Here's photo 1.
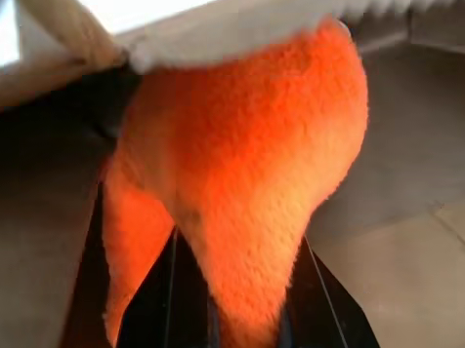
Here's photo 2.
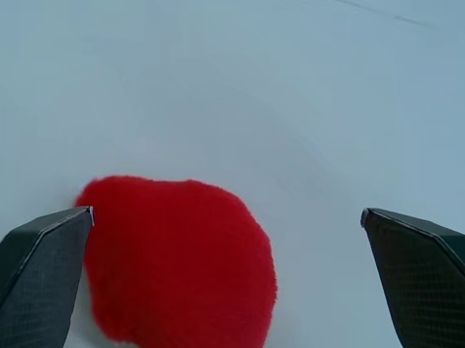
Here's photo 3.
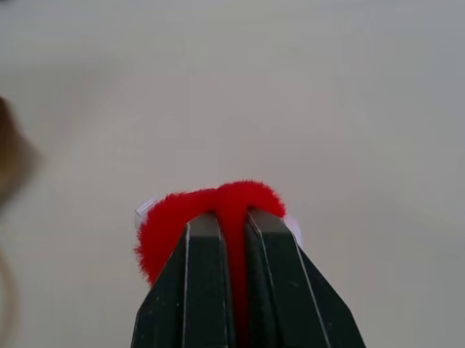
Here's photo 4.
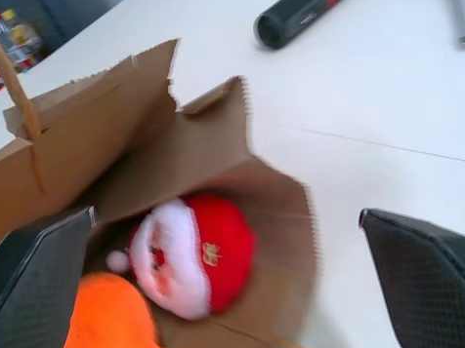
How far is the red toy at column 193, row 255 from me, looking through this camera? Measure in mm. The camera sees the red toy at column 193, row 255 at a depth of 183 millimetres.
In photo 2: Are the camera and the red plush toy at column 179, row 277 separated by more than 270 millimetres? No
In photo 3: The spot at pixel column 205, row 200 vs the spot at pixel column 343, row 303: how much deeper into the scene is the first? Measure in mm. Taking the spot at pixel column 343, row 303 as the reference, the spot at pixel column 205, row 200 is farther away by 36 millimetres.
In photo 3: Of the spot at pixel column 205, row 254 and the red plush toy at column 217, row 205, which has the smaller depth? Between the spot at pixel column 205, row 254 and the red plush toy at column 217, row 205, the one closer to the camera is the spot at pixel column 205, row 254.
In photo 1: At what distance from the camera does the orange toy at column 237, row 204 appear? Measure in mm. Measured from the camera, the orange toy at column 237, row 204 is 59 millimetres away.
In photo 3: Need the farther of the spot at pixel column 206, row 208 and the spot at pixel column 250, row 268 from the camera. Measured from the camera, the farther of the spot at pixel column 206, row 208 and the spot at pixel column 250, row 268 is the spot at pixel column 206, row 208.
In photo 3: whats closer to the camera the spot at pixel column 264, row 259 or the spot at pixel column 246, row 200 When the spot at pixel column 264, row 259 and the spot at pixel column 246, row 200 are compared by distance to the camera, the closer is the spot at pixel column 264, row 259.
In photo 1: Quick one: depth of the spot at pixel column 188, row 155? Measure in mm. The spot at pixel column 188, row 155 has a depth from the camera of 62 millimetres.
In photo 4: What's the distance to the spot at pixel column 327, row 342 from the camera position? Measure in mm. Relative to the camera, the spot at pixel column 327, row 342 sits at a depth of 189 millimetres.
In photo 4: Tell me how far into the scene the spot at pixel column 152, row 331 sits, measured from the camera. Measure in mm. Looking through the camera, the spot at pixel column 152, row 331 is about 169 millimetres away.
